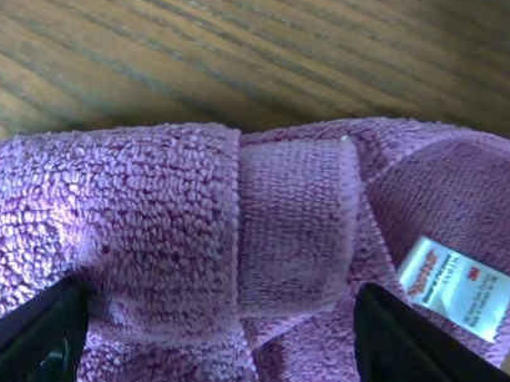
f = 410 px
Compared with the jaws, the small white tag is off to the right.
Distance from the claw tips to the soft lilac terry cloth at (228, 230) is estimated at 2 cm.
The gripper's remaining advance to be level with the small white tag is 2 cm.
